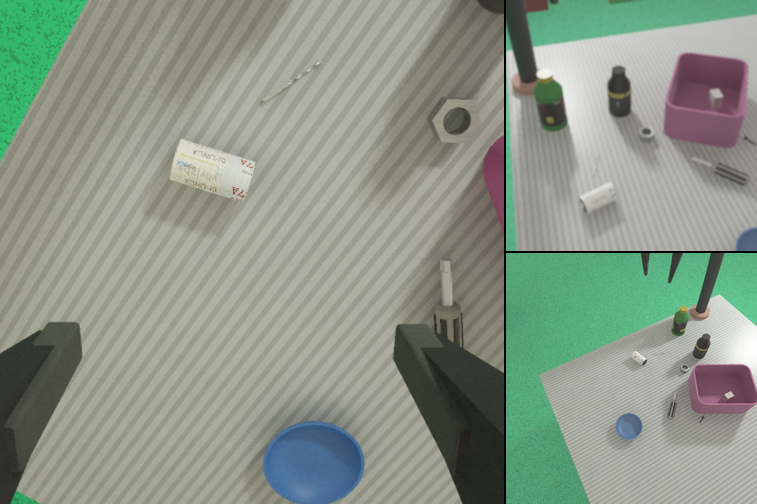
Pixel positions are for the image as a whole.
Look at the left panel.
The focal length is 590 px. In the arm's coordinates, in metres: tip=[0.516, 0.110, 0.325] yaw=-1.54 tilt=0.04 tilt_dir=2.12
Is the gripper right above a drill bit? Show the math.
Drill bit: at (289, 82)
Spot straight below the gripper: (255, 120)
Gap right in the image: about 0.026 m
Gap up in the image: about 0.029 m
Image right, in the arm's axes = (cos(yaw), sin(yaw)) = (cos(-1.54), sin(-1.54)) = (0.031, -1.000)
Image up, in the arm's axes = (-sin(yaw), cos(yaw)) = (1.000, 0.031)
Move = gap right * image right + gap up * image up = 0.026 * (0.031, -1.000) + 0.029 * (1.000, 0.031) = (0.030, -0.025) m
Target = tip + move = (0.516, 0.110) + (0.030, -0.025) = (0.546, 0.085) m
Distance to move = sqrt(0.030^2 + (-0.025)^2) = 0.039 m
Lined up (within 0.02 m)? 0.039 >= 0.02, so no
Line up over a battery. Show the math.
Battery: at (211, 171)
Spot straight below the gripper: (255, 120)
Gap right in the image: about -0.033 m
Gap up in the image: about -0.034 m
Image right, in the arm's axes = (cos(yaw), sin(yaw)) = (cos(-1.54), sin(-1.54)) = (0.031, -1.000)
Image up, in the arm's axes = (-sin(yaw), cos(yaw)) = (1.000, 0.031)
Move = gap right * image right + gap up * image up = -0.033 * (0.031, -1.000) + (-0.034) * (1.000, 0.031) = (-0.035, 0.032) m
Target = tip + move = (0.516, 0.110) + (-0.035, 0.032) = (0.481, 0.142) m
Distance to move = sqrt((-0.035)^2 + 0.032^2) = 0.047 m
Lined up before moving (within 0.02 m)? 0.047 >= 0.02, so no
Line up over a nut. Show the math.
Nut: at (463, 129)
Spot straight below the gripper: (255, 120)
Gap right in the image: about 0.160 m
Gap up in the image: about -0.004 m
Image right, in the arm's axes = (cos(yaw), sin(yaw)) = (cos(-1.54), sin(-1.54)) = (0.031, -1.000)
Image up, in the arm's axes = (-sin(yaw), cos(yaw)) = (1.000, 0.031)
Move = gap right * image right + gap up * image up = 0.160 * (0.031, -1.000) + (-0.004) * (1.000, 0.031) = (0.001, -0.160) m
Target = tip + move = (0.516, 0.110) + (0.001, -0.160) = (0.517, -0.050) m
Distance to move = sqrt(0.001^2 + (-0.160)^2) = 0.160 m
Lined up before moving (within 0.02 m)? 0.160 >= 0.02, so no
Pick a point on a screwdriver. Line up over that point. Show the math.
Screwdriver: at (448, 308)
Spot straight below the gripper: (255, 120)
Gap right in the image: about 0.163 m
Gap up in the image: about -0.150 m
Image right, in the arm's axes = (cos(yaw), sin(yaw)) = (cos(-1.54), sin(-1.54)) = (0.031, -1.000)
Image up, in the arm's axes = (-sin(yaw), cos(yaw)) = (1.000, 0.031)
Move = gap right * image right + gap up * image up = 0.163 * (0.031, -1.000) + (-0.150) * (1.000, 0.031) = (-0.145, -0.168) m
Target = tip + move = (0.516, 0.110) + (-0.145, -0.168) = (0.371, -0.058) m
Distance to move = sqrt((-0.145)^2 + (-0.168)^2) = 0.222 m
Lined up before moving (within 0.02 m)? 0.222 >= 0.02, so no
